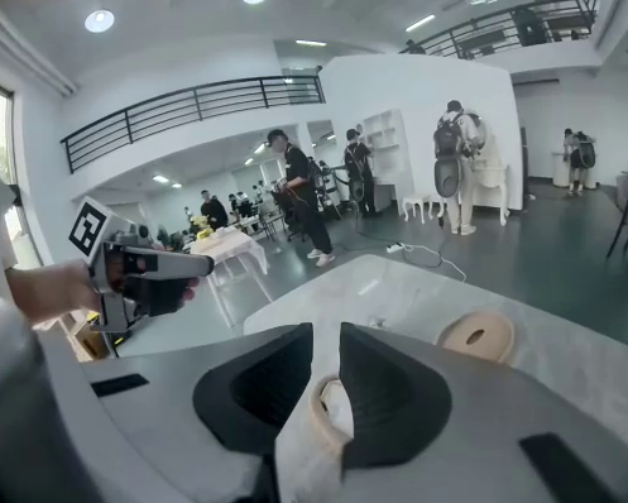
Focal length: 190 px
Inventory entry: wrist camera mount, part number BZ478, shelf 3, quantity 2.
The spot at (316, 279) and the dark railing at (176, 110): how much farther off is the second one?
1.93 metres.
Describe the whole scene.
This is a wide-angle view of a bright indoor space with white walls and an upper level. Several people stand working around the room, some wearing backpack-like gear. In the foreground are dark gripper jaws over a pale surface, with a hand holding a device on the left.
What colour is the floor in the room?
Dark grey-green
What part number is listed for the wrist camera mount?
The part number listed for the wrist camera mount is BZ478.
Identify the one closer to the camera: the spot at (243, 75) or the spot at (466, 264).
The spot at (466, 264).
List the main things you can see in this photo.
People, tables, balcony railings, gripper jaws, a hand-held device, white shelves
